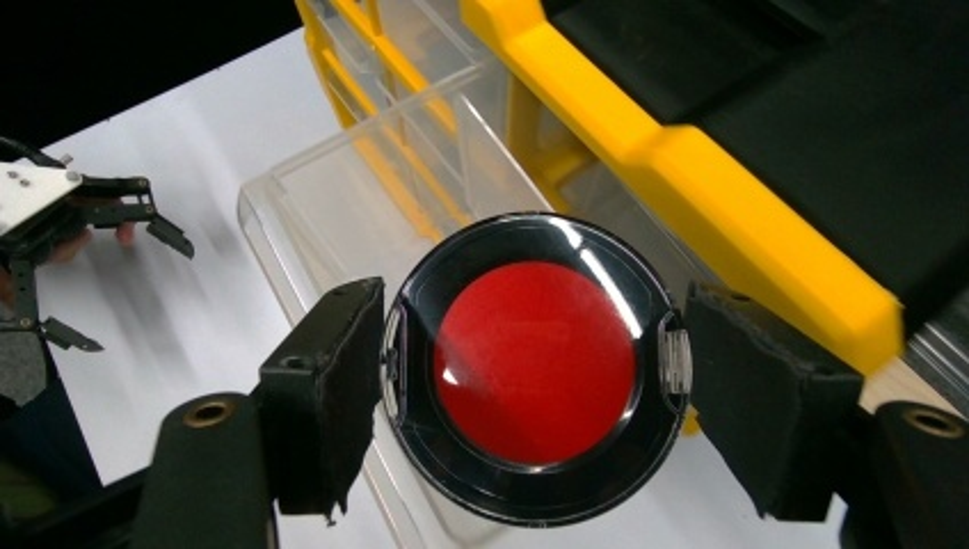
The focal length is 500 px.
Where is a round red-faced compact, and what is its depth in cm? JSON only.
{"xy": [535, 380], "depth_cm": 8.4}
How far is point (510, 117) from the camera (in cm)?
18.9
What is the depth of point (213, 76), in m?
0.555
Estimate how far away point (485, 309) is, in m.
0.086
